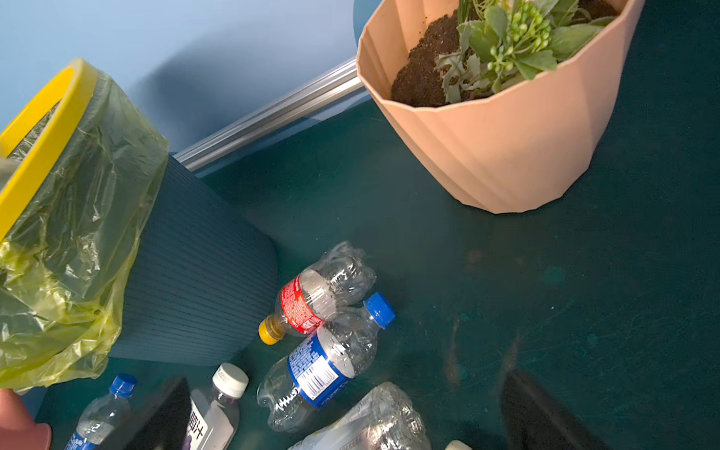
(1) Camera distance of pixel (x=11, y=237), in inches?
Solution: The z-distance from the camera to pixel (x=11, y=237) is 7.7 in.
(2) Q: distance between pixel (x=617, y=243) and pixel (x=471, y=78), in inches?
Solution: Between pixel (x=617, y=243) and pixel (x=471, y=78), the distance is 7.3 in.
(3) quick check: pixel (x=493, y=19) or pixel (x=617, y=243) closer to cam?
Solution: Between pixel (x=493, y=19) and pixel (x=617, y=243), the lens is nearest to pixel (x=493, y=19).
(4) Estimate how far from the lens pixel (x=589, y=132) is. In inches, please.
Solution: From the lens, pixel (x=589, y=132) is about 9.9 in away.
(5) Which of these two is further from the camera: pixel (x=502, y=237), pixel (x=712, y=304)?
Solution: Out of pixel (x=502, y=237) and pixel (x=712, y=304), the one further from the camera is pixel (x=502, y=237).
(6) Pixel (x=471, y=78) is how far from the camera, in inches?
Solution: The distance between the camera and pixel (x=471, y=78) comes out to 10.1 in.
